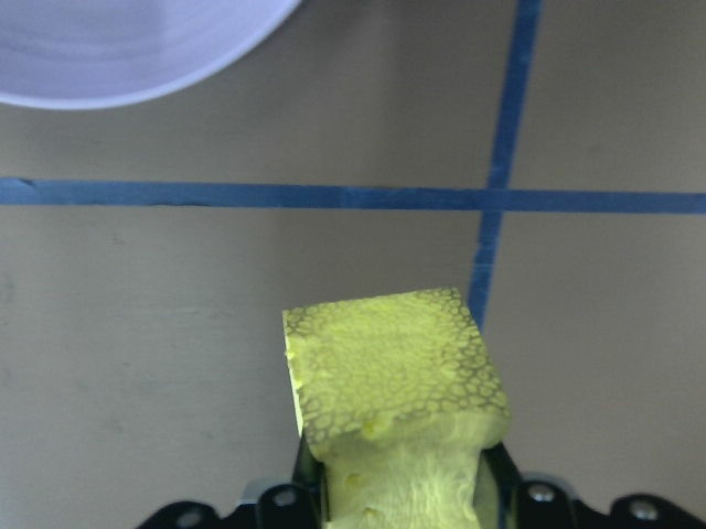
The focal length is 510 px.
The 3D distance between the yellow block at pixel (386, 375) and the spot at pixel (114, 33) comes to 0.147 metres.
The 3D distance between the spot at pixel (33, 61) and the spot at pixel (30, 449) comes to 0.179 metres.
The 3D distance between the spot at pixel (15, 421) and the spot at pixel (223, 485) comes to 0.102 metres.
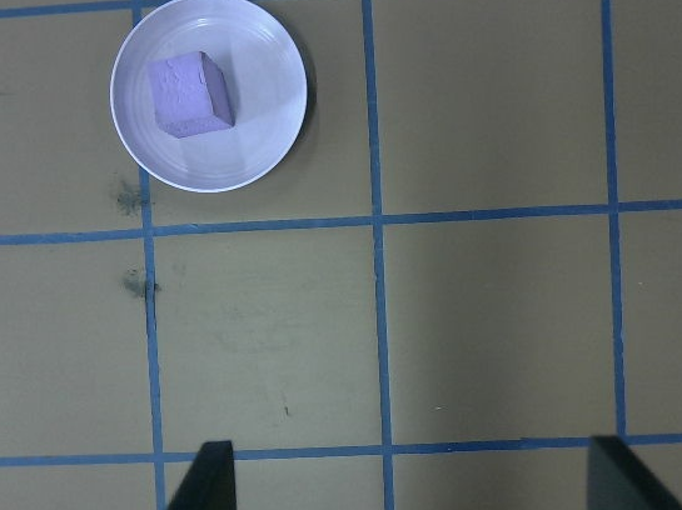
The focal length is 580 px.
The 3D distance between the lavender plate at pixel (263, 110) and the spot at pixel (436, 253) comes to 0.231 metres.
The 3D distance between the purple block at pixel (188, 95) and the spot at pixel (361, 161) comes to 0.179 metres.
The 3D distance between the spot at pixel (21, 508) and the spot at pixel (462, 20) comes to 0.693 metres.
